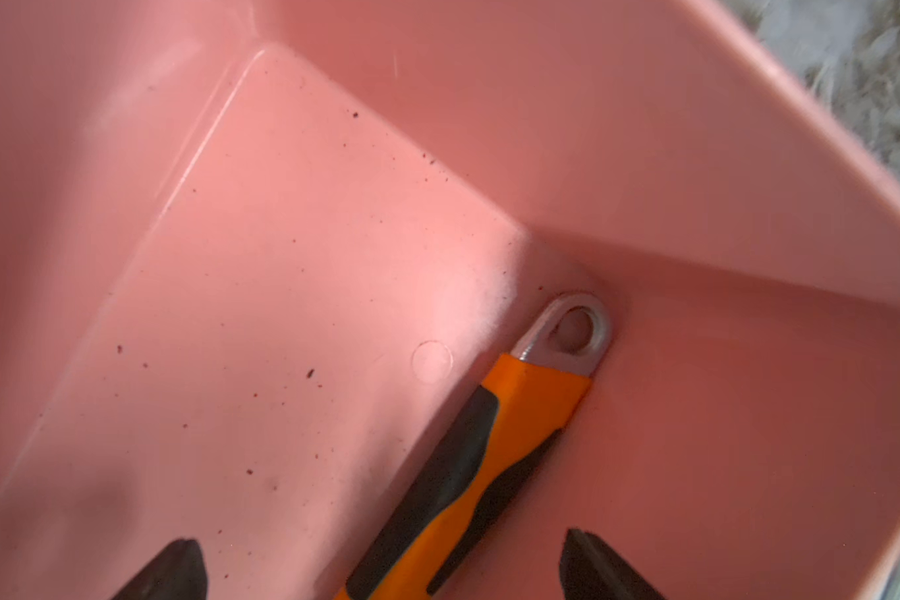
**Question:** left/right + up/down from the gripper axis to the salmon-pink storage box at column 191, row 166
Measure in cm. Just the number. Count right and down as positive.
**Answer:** [-5.4, -6.5]

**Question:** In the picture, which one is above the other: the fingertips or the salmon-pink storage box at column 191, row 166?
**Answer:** the salmon-pink storage box at column 191, row 166

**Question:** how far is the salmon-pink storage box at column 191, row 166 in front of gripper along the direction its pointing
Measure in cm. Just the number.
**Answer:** 6.4

